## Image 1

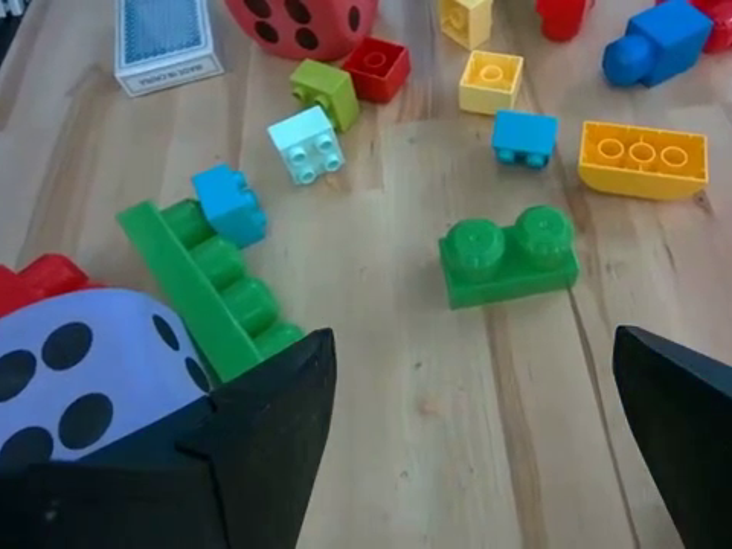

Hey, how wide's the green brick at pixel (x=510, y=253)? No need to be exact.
4 cm
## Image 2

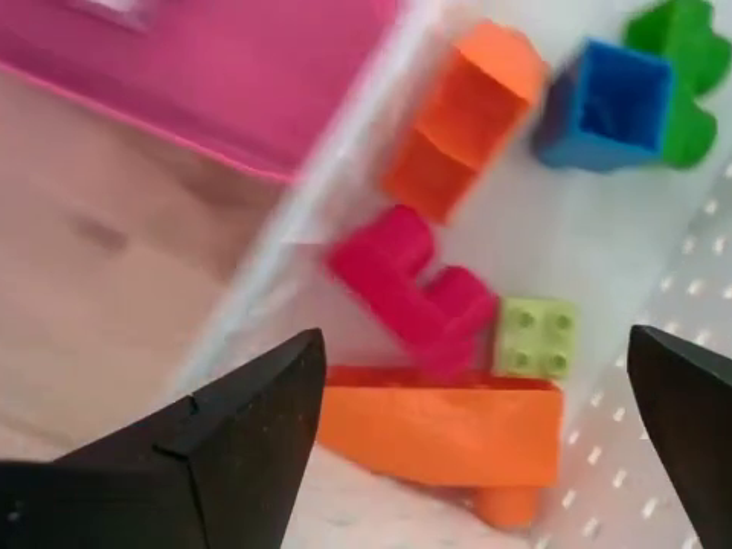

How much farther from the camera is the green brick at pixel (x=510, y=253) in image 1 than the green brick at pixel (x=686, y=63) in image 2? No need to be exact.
4 cm
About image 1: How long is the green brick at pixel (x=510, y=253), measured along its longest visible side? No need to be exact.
6 cm
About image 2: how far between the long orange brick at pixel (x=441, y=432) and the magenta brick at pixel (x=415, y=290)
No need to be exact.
6 cm
